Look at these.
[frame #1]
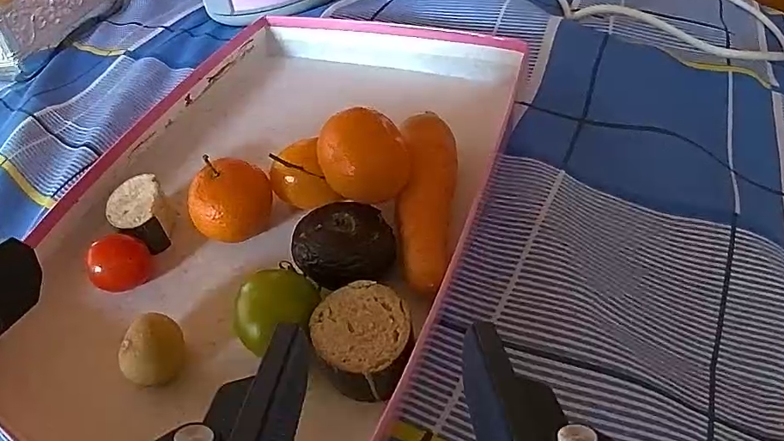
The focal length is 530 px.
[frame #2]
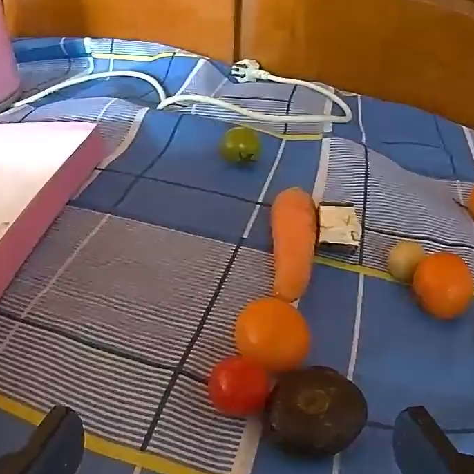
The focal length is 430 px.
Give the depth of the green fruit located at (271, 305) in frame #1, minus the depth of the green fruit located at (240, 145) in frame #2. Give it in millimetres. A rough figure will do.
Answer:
-147mm
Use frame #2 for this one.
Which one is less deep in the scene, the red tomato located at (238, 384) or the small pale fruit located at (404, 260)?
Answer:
the red tomato
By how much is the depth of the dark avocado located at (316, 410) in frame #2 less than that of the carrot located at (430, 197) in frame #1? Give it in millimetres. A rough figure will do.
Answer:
50mm
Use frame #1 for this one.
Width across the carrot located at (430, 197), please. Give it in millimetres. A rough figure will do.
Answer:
24mm
